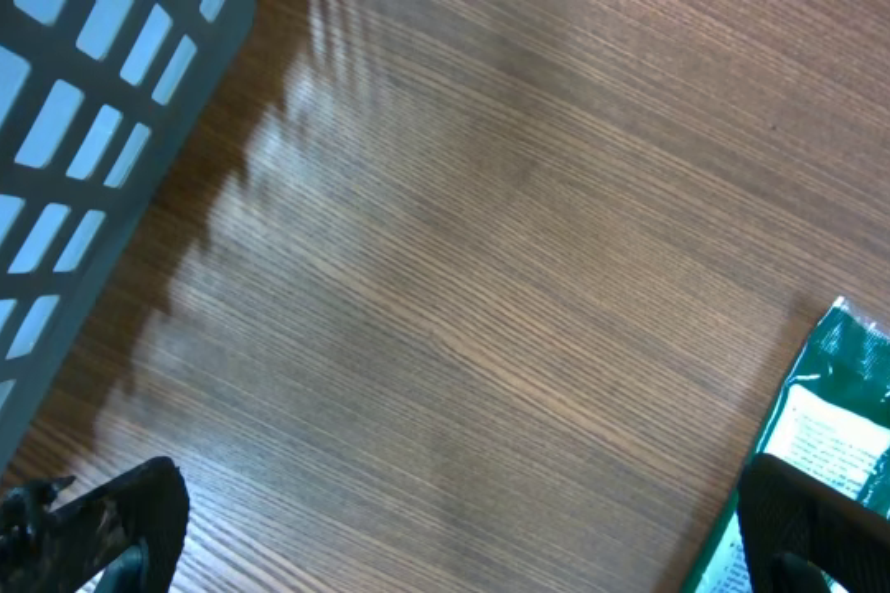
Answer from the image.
Laterally, the green package at [877, 425] lies away from the gripper tips by 197 mm to the right.
Looking down the gripper's axis, the fingertips are behind the green package at [877, 425] by 130 mm.
